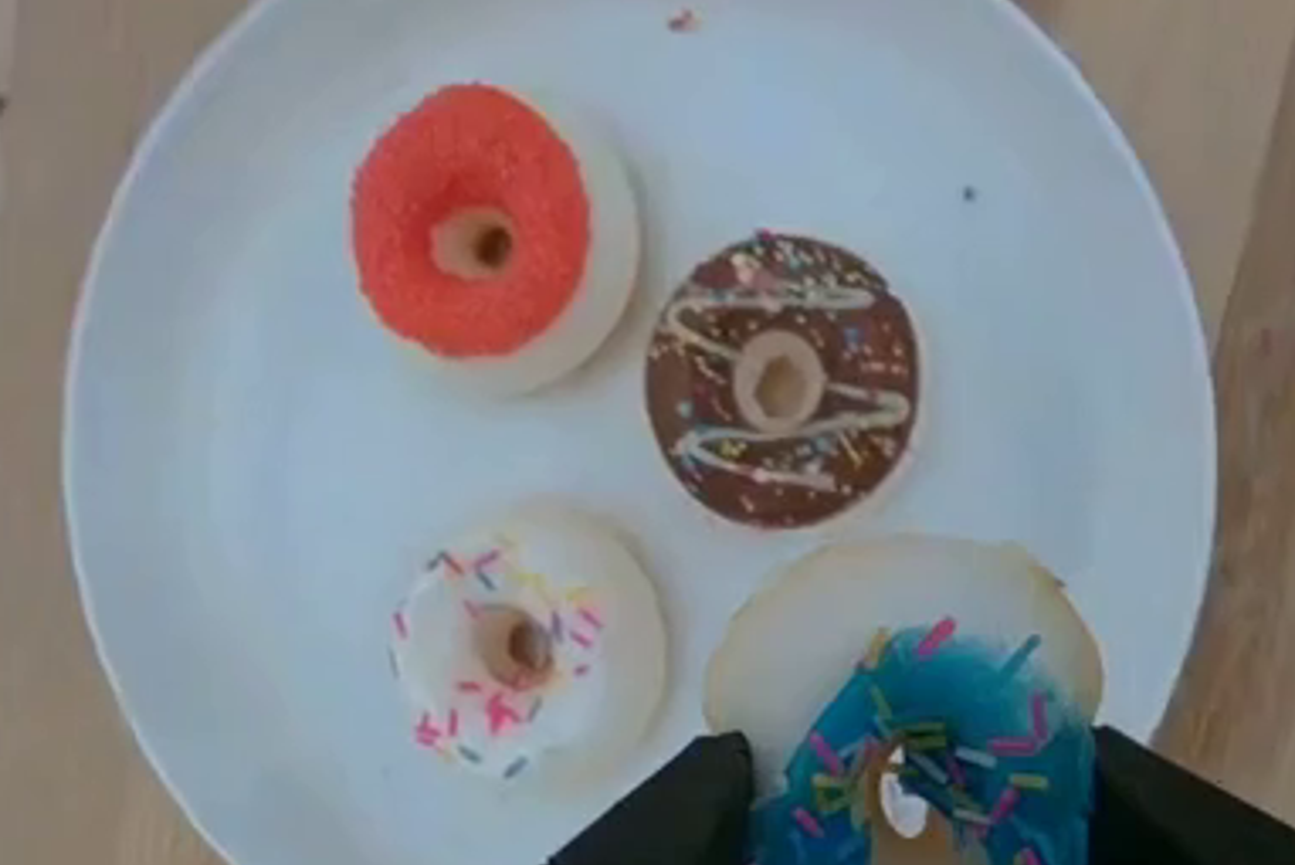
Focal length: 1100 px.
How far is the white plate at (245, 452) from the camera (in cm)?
19.2
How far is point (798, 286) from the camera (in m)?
0.178
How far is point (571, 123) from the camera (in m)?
0.183
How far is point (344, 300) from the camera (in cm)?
20.1
